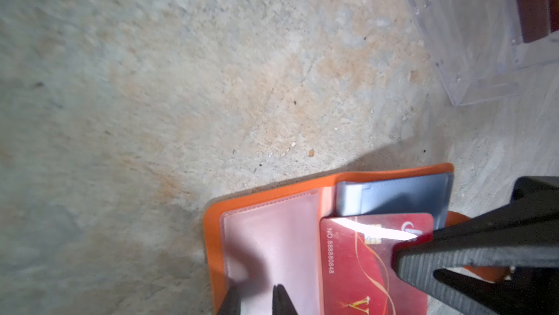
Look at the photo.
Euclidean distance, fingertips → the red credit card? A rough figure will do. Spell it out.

three inches

